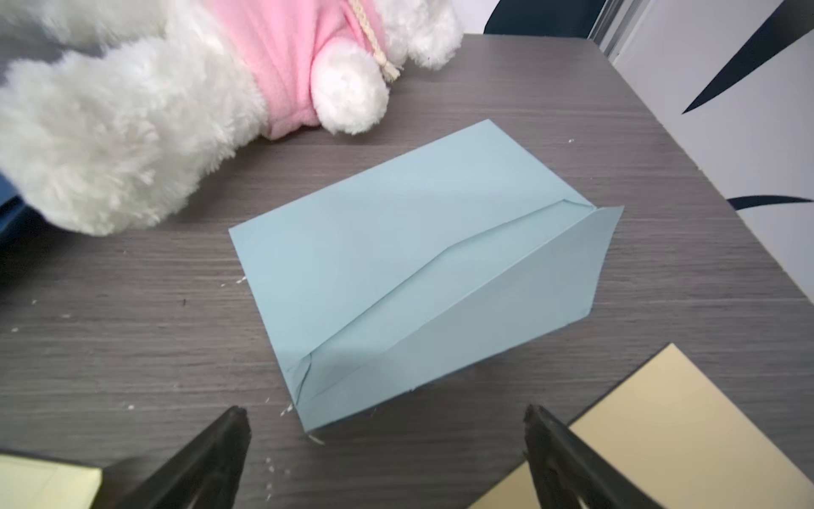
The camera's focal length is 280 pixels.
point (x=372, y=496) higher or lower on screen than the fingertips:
lower
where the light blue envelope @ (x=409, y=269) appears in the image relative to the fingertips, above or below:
above
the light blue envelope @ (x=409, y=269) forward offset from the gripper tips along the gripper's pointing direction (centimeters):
8.1
